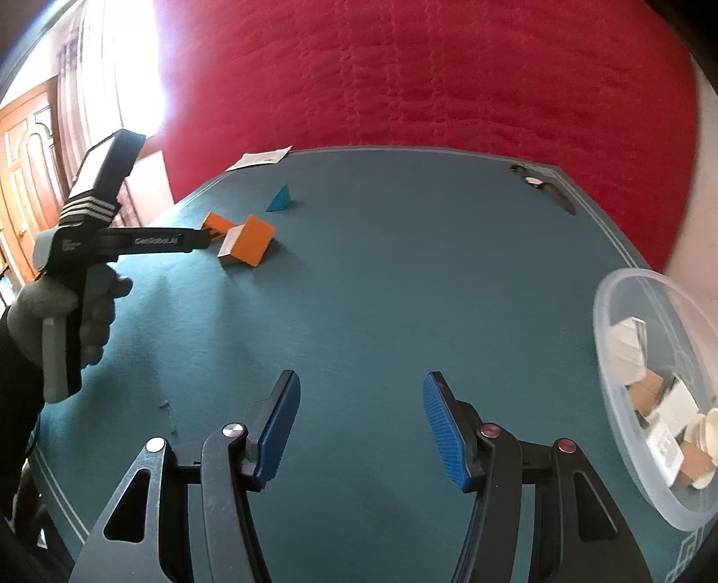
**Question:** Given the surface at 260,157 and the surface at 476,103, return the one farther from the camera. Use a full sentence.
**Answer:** Out of the surface at 260,157 and the surface at 476,103, the one further from the camera is the surface at 260,157.

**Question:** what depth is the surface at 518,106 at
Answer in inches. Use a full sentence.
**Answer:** The z-distance from the camera to the surface at 518,106 is 15.7 in.

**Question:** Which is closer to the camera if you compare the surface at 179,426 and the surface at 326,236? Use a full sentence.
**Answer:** In the depth comparison of the surface at 179,426 and the surface at 326,236, the closer one is the surface at 179,426.

